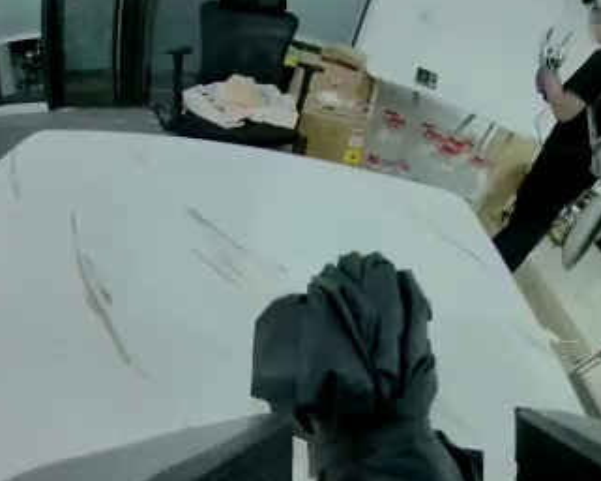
Q1. what depth is pixel (214,100) at
Use m.
A1. 1.26

Q2. Does the gap between the lens and pixel (405,15) exceed 0.9 metres?
A2. yep

Q3. What's the z-distance of pixel (586,49) from the camera? Use m.
A3. 1.39

Q4. Would you say pixel (382,32) is behind pixel (233,77), depth-wise, from the camera's view?
A4. yep

Q5. Pixel (523,281) — depth? Use m.
A5. 1.76

